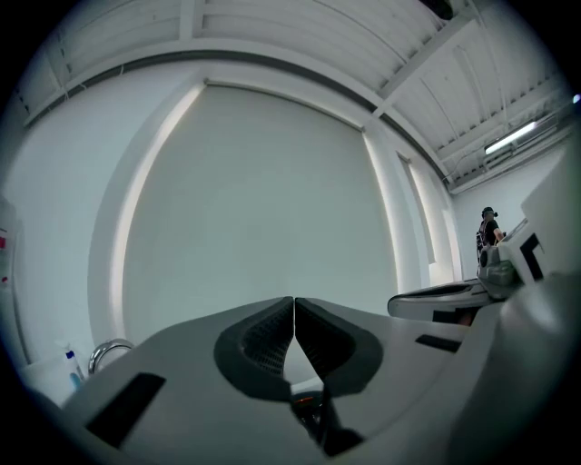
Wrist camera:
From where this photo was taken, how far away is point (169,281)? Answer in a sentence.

The camera sees point (169,281) at a depth of 367 mm.

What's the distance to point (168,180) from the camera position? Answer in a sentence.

From where the picture was taken, point (168,180) is about 433 mm away.

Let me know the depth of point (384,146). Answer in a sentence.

The camera is separated from point (384,146) by 936 mm.

